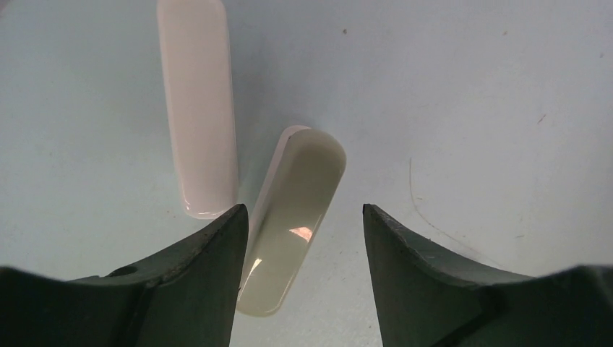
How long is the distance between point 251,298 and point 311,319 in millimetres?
70

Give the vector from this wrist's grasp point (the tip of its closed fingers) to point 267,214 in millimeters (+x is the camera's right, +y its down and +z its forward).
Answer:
(-18, 1, 0)

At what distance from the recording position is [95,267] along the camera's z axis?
7.06 inches

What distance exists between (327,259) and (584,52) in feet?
0.791

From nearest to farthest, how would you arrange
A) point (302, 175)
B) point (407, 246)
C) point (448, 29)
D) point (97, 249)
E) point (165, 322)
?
point (165, 322)
point (407, 246)
point (302, 175)
point (97, 249)
point (448, 29)

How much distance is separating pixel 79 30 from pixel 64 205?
0.095 metres

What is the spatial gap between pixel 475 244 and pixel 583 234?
10.2cm

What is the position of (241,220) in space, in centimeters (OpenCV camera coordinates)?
(-2.9, 2.0, 13.5)

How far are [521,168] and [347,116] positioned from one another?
142 mm

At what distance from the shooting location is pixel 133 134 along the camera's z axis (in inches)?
6.82

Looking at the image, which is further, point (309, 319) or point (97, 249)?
point (309, 319)

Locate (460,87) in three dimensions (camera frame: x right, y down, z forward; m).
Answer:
(0.103, -0.060, 0.210)

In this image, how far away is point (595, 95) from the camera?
23.4 centimetres

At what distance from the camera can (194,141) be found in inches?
5.55

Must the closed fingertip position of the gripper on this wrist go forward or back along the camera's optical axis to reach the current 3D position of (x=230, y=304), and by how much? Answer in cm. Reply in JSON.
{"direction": "back", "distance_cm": 3.3}

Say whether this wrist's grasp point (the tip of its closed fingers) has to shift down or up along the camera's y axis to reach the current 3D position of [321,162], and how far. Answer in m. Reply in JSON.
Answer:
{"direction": "up", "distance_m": 0.024}

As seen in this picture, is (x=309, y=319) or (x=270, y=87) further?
(x=309, y=319)

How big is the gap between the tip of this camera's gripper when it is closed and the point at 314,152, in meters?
0.029

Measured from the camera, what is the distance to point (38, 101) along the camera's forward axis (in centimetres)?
16.2

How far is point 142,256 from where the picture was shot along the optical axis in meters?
0.184

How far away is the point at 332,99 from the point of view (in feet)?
0.635

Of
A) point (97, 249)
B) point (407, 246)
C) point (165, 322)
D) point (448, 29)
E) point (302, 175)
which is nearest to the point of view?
point (165, 322)

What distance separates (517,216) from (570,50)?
12.6cm

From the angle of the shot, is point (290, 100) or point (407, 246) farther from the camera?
point (290, 100)

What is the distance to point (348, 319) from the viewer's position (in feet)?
0.715

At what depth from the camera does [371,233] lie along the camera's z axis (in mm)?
130

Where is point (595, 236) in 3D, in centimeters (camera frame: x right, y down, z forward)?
(23.7, 5.1, 25.4)
